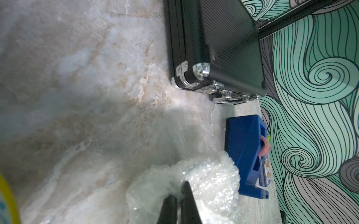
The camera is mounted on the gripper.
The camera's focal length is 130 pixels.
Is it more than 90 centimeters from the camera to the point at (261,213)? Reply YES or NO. NO
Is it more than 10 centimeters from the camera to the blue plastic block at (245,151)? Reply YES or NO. YES
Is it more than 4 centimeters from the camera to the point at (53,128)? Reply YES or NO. YES
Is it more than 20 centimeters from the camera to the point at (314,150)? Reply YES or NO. YES
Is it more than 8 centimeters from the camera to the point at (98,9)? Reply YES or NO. YES
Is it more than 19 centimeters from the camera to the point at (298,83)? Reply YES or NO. YES
